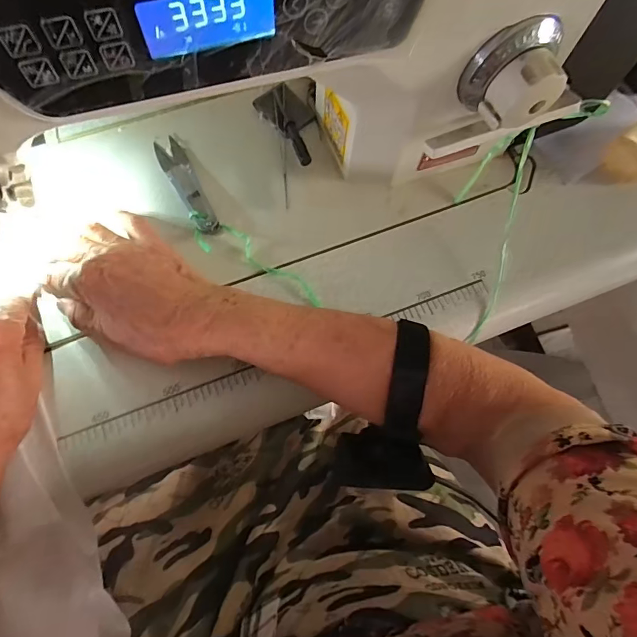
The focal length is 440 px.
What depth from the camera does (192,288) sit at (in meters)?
0.289

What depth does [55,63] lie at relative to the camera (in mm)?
177

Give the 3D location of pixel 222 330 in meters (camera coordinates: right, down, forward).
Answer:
(-0.059, 0.007, 0.271)

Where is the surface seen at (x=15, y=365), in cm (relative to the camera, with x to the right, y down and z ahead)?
(-18.5, 2.8, 26.7)

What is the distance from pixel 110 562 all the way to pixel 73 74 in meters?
0.452

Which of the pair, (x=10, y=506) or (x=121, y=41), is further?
(x=10, y=506)

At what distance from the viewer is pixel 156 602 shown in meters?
0.433

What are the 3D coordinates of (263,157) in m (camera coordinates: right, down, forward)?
(-0.047, -0.136, 0.368)

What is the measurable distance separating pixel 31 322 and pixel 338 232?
0.755ft

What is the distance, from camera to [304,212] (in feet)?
1.168

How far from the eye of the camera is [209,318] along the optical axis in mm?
273

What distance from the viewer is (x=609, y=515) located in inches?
7.73

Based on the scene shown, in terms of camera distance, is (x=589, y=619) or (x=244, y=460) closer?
(x=589, y=619)

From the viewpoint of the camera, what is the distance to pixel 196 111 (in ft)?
1.252

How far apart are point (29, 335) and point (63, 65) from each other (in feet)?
0.603

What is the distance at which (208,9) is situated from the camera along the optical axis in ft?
0.602

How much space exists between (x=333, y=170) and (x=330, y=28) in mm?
163

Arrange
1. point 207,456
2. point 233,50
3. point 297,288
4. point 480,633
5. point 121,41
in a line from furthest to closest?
point 207,456
point 297,288
point 480,633
point 233,50
point 121,41

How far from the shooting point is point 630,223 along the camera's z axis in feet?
1.161

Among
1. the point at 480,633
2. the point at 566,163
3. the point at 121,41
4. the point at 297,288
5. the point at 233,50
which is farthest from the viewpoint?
the point at 566,163

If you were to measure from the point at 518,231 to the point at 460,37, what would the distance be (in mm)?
160

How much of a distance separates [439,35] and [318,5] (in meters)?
0.076

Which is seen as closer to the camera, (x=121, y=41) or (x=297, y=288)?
(x=121, y=41)
